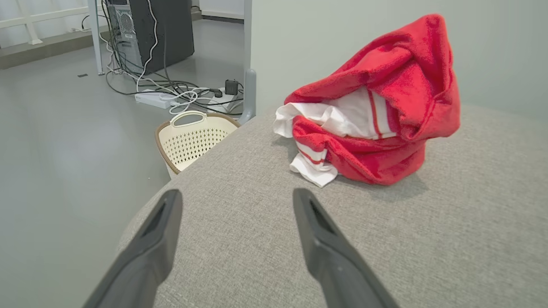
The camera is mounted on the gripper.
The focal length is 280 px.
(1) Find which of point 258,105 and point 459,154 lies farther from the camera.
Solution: point 258,105
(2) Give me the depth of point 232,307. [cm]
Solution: 17.5 cm
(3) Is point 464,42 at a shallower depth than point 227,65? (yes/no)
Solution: yes
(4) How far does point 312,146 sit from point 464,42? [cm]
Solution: 60.2 cm
